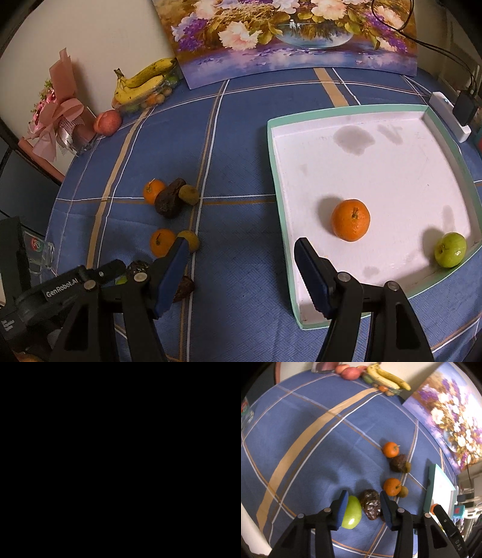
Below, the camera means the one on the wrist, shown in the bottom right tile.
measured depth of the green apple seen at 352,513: 113 millimetres
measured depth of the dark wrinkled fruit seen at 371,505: 129 millimetres
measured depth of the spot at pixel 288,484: 119 millimetres
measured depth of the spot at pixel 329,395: 195 millimetres
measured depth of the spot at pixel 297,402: 155 millimetres
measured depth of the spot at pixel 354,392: 231 millimetres
